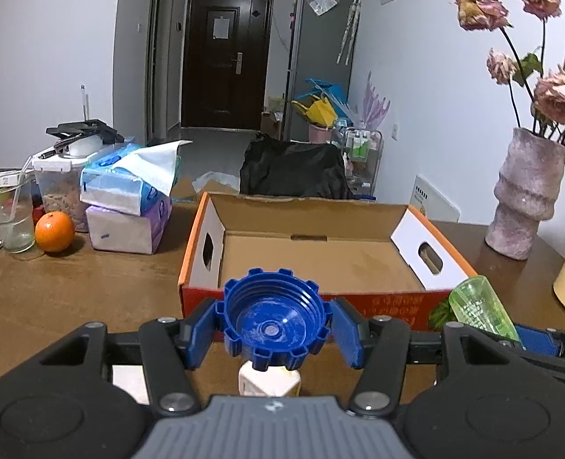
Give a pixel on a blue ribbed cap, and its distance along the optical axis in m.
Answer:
(273, 320), 0.153 m

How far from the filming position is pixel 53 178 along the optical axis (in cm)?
41.9

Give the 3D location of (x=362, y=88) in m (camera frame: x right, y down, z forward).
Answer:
(0.632, -1.103, 2.393)

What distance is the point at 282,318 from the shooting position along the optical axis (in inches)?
6.07

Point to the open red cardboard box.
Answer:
(389,309)

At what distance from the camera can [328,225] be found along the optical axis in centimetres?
52.0

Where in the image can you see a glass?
(10, 211)

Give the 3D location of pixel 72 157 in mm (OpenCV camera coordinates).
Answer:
(-325, -111, 433)

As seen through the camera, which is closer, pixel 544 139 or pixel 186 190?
pixel 544 139

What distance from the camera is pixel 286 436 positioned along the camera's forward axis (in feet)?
0.17

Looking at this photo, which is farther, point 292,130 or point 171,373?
point 292,130

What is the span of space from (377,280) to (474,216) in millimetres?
835

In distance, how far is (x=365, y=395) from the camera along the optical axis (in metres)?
0.06

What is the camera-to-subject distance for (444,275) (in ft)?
1.30

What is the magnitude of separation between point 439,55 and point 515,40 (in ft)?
1.79

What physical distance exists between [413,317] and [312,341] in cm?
23.6

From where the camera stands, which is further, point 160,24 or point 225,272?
point 160,24

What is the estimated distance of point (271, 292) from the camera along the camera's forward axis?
0.530 ft

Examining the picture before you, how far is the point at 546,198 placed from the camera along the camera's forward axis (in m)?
0.46

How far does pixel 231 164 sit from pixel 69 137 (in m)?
2.82
